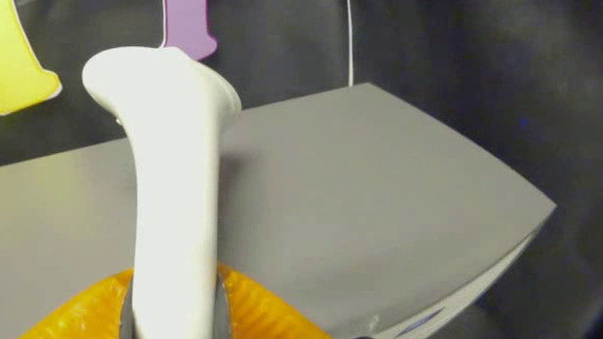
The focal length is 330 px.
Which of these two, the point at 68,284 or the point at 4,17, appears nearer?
the point at 68,284

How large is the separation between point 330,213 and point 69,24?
53.6 centimetres

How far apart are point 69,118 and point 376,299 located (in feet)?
1.97

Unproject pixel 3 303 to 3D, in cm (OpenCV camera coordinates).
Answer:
(-18.1, 11.5, 13.5)

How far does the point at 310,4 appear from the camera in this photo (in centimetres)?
62.0

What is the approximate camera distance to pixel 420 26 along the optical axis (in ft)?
1.63

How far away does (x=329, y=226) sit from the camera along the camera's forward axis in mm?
230

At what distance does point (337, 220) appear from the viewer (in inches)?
9.24

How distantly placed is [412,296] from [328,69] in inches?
25.94

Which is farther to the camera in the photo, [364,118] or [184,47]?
[184,47]

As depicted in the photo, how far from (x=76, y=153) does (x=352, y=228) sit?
1.036ft

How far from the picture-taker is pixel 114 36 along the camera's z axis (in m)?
0.47

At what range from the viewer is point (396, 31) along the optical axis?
55.2 cm

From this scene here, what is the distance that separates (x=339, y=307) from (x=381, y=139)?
212mm

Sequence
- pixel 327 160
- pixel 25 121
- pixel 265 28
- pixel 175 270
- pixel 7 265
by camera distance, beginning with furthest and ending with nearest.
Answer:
pixel 265 28, pixel 25 121, pixel 327 160, pixel 7 265, pixel 175 270

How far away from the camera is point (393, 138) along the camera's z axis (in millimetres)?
336

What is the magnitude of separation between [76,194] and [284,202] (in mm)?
188

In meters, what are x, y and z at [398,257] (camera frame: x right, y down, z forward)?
(0.068, 0.065, 0.204)

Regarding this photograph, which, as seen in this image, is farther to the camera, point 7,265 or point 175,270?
point 7,265

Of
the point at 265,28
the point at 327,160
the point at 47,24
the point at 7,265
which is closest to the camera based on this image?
the point at 7,265

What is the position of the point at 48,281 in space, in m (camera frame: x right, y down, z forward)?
(-0.159, 0.096, 0.163)

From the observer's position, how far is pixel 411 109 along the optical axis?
0.40m

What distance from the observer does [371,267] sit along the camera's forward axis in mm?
198
